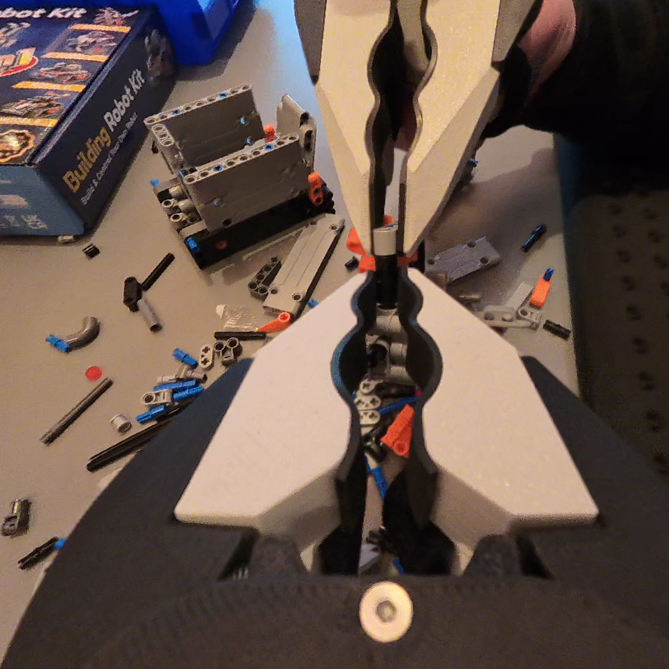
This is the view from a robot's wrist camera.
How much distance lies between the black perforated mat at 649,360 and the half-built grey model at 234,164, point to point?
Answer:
0.257 metres.
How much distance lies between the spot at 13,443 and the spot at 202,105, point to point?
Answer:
0.226 metres.
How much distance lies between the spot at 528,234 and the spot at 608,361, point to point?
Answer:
0.114 metres.
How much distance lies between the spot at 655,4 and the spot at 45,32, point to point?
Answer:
0.453 metres.
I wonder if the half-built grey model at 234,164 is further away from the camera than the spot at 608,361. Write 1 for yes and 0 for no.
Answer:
1
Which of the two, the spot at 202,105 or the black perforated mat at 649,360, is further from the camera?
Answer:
The spot at 202,105.
